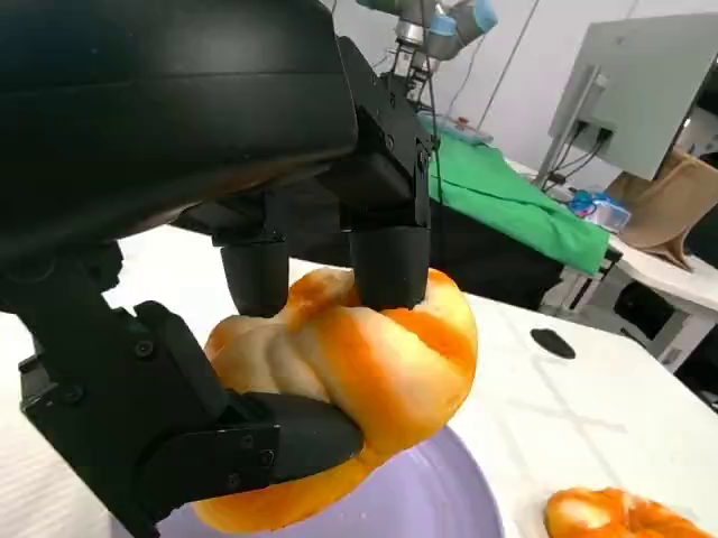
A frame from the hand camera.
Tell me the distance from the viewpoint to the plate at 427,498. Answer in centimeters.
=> 26.6
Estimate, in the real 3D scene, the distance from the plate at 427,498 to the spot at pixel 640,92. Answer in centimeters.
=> 113.0
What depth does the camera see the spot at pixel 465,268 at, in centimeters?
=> 76.3
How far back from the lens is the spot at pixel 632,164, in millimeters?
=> 1029
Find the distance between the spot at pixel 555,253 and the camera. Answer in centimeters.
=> 74.7
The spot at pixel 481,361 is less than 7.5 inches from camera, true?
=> No
